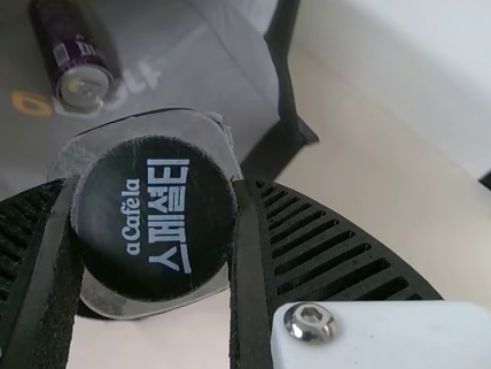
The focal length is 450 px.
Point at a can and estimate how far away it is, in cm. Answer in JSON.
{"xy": [80, 78], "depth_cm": 41.6}
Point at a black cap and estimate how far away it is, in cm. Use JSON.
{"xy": [155, 202], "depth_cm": 9.8}
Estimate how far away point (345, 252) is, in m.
0.09
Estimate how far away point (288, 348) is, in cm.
6.1
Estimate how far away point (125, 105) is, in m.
0.43
